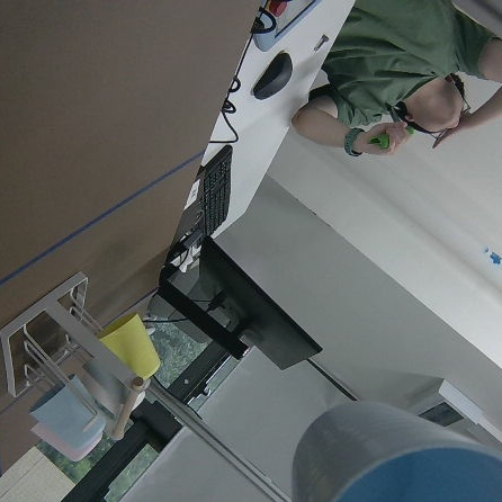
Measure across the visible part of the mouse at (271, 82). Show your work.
True span ≈ 10.5 cm
Opposite edges: (259, 99), (290, 57)
Span in the image = sqrt((290 - 259)^2 + (99 - 57)^2) = 52 px
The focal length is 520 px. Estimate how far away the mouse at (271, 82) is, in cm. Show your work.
Depth = focal length * true span / span in the image = 520 * 10.5 / 52 = 105.0 cm
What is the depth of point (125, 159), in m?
0.599
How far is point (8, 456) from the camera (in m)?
1.091
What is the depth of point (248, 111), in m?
1.152
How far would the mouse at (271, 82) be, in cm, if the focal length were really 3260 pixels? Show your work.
Depth = focal length * true span / span in the image = 3260 * 10.5 / 52 = 658.3 cm
